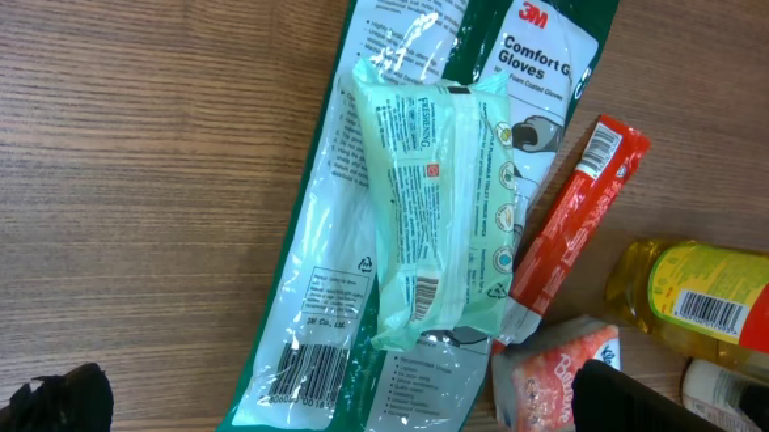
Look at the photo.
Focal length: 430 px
alignment move for the pale green wipes packet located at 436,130? -> 3.5 cm to the right, then 3.4 cm up
Along the line the hand is pointing, how far ahead of the fingertips does the pale green wipes packet lie? -> Approximately 10.9 cm
In the direction the gripper is pointing, how far off is the bottle located at 687,288? -> Approximately 12.4 cm
